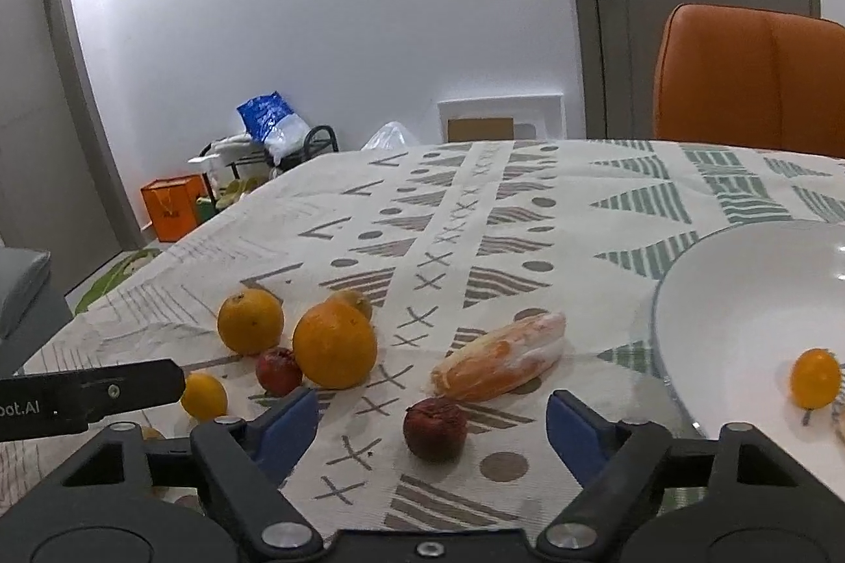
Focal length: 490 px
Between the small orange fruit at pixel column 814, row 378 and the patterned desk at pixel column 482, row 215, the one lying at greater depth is the patterned desk.
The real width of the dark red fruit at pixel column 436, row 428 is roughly 25 millimetres.
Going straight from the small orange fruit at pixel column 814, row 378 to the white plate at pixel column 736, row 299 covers 64 millimetres.
